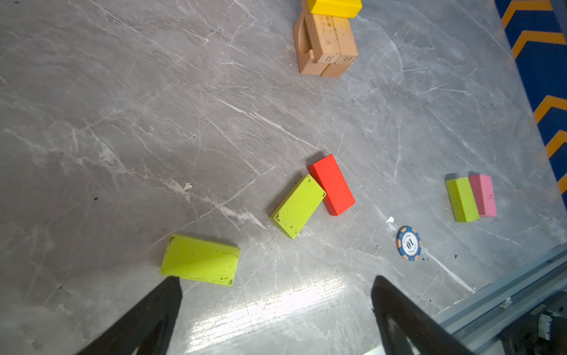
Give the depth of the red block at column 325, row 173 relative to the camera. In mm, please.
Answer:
In camera coordinates, the red block at column 325, row 173 has a depth of 225mm.
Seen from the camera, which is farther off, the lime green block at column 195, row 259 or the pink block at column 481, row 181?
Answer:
Of the two, the lime green block at column 195, row 259 and the pink block at column 481, row 181, the farther is the pink block.
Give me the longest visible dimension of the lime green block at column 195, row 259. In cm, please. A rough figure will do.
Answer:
The estimated length of the lime green block at column 195, row 259 is 6cm.
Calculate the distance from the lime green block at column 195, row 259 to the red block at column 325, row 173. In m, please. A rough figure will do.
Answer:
In the real scene, the lime green block at column 195, row 259 and the red block at column 325, row 173 are separated by 0.15m, point to point.
